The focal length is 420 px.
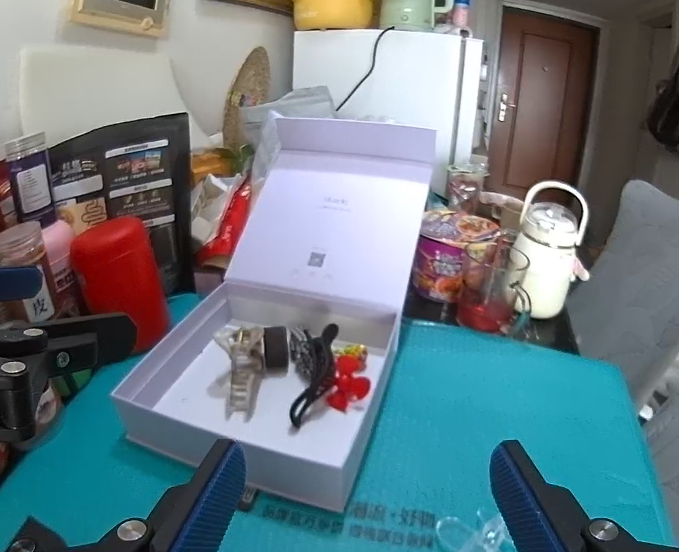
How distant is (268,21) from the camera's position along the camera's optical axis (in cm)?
102.1

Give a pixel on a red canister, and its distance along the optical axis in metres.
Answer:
(120, 278), 0.426 metres

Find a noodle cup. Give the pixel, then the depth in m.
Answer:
[441,268], 0.573 m

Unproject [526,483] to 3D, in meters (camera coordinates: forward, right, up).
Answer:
(0.084, 0.045, -0.049)

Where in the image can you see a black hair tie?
(309, 392)

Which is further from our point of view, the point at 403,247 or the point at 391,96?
the point at 391,96

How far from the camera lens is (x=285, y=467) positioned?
0.283 metres

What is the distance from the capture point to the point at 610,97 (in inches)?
106.04

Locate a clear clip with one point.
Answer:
[478,547]

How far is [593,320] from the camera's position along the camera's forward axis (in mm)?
774

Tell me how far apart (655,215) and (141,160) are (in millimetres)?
957

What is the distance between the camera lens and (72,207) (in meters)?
0.466

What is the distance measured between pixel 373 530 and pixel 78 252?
0.415 metres

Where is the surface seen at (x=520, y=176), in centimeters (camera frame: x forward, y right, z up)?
(364.2, 170.2, 99.7)

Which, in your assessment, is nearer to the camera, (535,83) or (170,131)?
(170,131)

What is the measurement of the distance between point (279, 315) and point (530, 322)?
35.5 cm

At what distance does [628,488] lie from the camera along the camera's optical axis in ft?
0.910

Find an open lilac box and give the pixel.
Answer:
(349, 466)

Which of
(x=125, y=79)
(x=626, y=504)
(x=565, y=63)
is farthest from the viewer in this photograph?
(x=565, y=63)

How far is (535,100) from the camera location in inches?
129.48

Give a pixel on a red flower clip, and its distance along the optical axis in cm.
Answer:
(346, 389), 39.0 cm

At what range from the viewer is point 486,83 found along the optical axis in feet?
10.805

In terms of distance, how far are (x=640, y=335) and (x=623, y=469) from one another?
41.8 cm
